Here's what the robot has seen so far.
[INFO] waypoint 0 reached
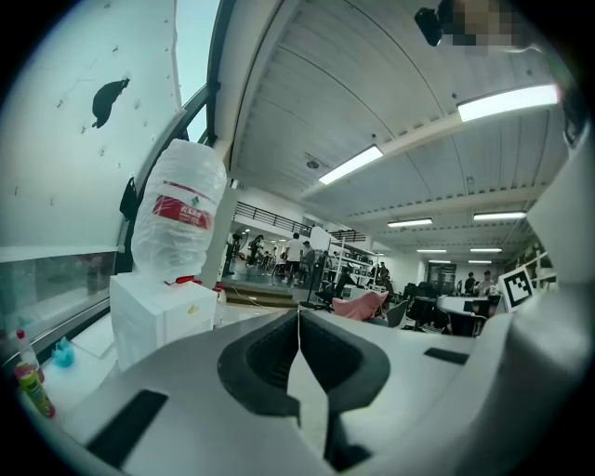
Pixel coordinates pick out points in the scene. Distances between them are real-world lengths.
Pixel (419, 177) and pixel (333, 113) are 1.81 m apart.
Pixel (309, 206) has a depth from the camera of 3.78 m.
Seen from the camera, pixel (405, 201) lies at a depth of 2.62 m.
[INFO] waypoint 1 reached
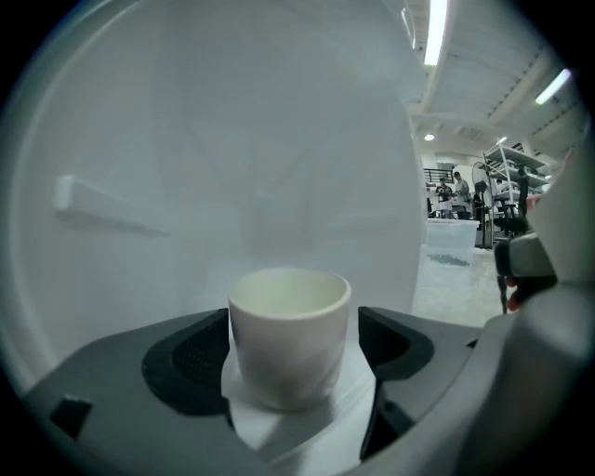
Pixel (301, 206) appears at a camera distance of 0.20 m.
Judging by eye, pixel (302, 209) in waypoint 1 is 0.20 m from the camera.
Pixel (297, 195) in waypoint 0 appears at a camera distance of 3.55 m.
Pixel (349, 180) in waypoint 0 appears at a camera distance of 2.60 m.
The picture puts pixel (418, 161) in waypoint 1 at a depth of 0.11 m.
